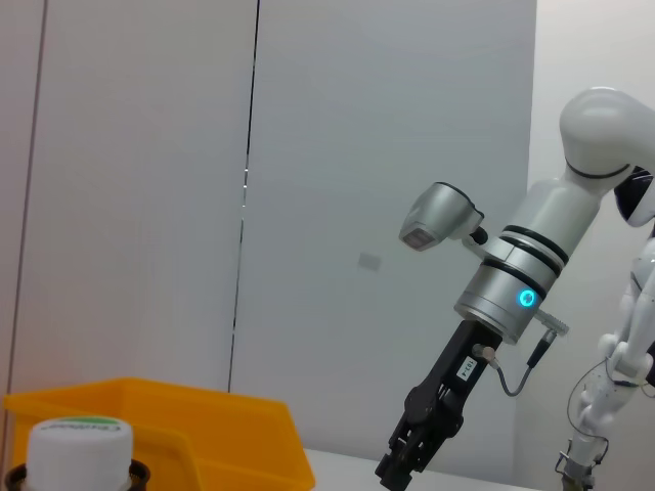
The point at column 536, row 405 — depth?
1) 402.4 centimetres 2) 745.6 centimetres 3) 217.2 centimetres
3
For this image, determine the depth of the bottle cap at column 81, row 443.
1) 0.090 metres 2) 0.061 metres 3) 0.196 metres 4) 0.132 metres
3
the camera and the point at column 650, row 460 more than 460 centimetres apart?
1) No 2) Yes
1
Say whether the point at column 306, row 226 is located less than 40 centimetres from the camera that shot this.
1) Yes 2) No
2
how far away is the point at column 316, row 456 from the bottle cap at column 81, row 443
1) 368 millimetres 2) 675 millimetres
2
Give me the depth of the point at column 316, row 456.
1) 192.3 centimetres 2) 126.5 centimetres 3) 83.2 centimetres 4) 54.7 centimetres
3
